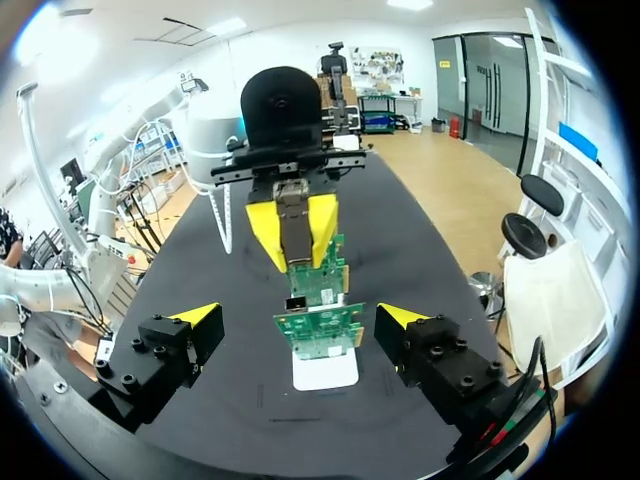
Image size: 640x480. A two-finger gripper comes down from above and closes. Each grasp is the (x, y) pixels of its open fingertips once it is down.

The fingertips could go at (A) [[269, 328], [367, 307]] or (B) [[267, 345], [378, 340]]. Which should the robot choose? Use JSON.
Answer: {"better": "A", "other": "slips"}

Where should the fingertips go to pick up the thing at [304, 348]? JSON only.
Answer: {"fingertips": [[266, 331], [372, 310]]}

